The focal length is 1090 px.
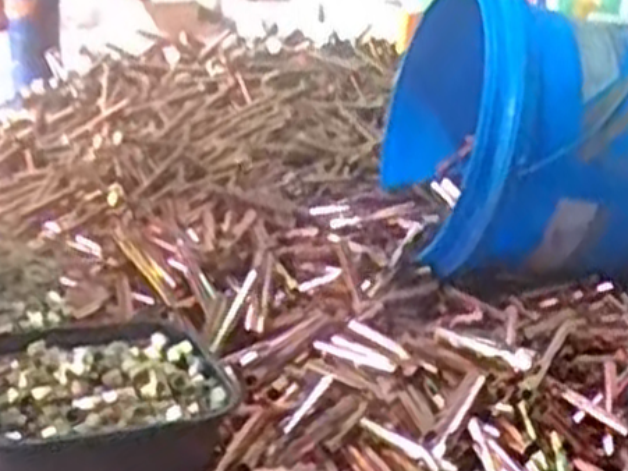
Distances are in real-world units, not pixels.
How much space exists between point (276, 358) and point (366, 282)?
0.361ft

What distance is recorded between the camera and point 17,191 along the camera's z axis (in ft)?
4.000

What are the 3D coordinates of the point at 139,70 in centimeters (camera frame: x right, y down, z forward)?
(-22.3, -21.3, 144.2)

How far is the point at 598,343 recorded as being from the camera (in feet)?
2.928

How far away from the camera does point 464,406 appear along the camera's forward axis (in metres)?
0.817

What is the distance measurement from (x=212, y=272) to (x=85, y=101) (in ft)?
1.658

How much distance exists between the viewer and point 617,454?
31.41 inches

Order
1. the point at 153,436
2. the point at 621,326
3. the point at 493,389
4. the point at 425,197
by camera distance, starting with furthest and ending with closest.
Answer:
1. the point at 425,197
2. the point at 621,326
3. the point at 493,389
4. the point at 153,436

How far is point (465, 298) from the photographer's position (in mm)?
957

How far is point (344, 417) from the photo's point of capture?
0.806m

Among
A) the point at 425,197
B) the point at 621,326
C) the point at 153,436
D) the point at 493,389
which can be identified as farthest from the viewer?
the point at 425,197

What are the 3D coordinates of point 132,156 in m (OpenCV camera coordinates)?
(-0.196, -0.085, 1.215)

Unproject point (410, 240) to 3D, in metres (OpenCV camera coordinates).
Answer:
(0.087, 0.004, 0.984)

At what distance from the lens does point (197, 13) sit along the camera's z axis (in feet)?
8.399

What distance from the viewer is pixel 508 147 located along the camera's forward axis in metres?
0.886

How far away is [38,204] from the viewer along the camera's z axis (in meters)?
1.220

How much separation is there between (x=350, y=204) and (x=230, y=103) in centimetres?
31.9

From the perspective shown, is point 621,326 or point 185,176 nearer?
point 621,326

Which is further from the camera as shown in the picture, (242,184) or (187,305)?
(242,184)

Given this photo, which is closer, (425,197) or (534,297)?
(534,297)

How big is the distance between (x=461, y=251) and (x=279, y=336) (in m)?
0.174

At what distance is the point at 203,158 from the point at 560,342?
480mm

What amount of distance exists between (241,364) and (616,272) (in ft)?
1.133
